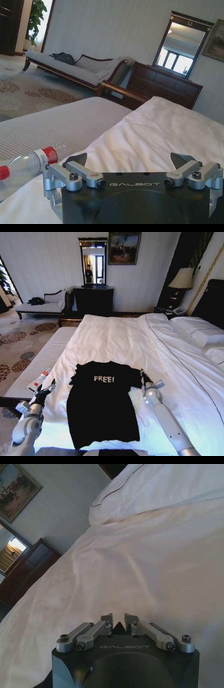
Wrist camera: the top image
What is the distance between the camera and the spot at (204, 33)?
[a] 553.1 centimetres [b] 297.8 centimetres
[b]
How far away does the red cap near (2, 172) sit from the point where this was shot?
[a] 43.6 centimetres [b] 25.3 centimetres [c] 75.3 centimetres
[a]
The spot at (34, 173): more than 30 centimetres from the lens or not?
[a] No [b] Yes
[b]
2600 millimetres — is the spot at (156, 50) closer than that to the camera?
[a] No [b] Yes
[a]
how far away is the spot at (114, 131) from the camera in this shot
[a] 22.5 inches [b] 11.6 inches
[a]
